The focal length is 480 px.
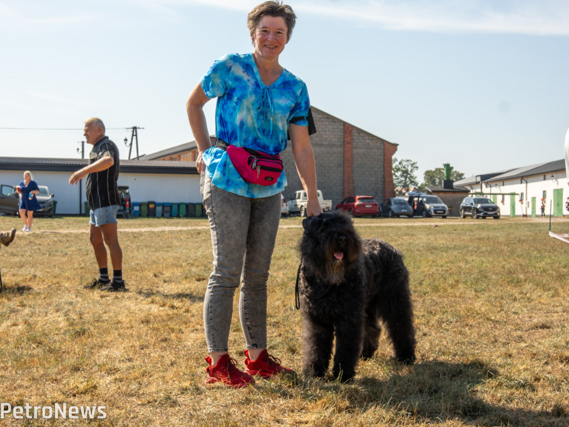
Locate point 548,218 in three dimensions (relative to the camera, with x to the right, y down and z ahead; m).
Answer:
(16.64, 0.33, 29.77)

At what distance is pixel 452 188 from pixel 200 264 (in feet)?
164

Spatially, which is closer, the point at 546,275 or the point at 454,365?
the point at 454,365

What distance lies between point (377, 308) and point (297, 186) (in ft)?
110

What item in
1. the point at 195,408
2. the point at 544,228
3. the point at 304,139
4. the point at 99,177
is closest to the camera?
the point at 195,408

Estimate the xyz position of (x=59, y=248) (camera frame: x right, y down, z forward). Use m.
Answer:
(-4.71, 0.74, 10.16)

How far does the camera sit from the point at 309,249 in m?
2.85

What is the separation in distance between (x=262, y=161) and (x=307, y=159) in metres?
0.40

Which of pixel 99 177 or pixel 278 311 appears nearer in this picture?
pixel 278 311

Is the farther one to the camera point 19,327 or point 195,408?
point 19,327

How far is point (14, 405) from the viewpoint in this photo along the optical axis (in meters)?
2.56

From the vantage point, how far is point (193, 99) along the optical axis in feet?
9.40

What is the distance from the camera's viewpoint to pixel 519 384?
2.85 meters

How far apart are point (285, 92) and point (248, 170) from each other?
548 mm

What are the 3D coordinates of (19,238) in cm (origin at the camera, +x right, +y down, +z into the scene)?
(-665, 62, 1215)

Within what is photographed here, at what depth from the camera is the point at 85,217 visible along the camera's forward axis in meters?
26.2

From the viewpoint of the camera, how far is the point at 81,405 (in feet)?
8.43

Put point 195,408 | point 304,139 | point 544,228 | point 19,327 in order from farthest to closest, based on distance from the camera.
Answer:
point 544,228 > point 19,327 > point 304,139 > point 195,408

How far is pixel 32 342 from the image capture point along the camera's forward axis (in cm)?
380

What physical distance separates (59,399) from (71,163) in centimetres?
3498

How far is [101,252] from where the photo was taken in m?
5.98

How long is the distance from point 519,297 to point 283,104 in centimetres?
397

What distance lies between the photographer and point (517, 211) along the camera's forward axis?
149 ft
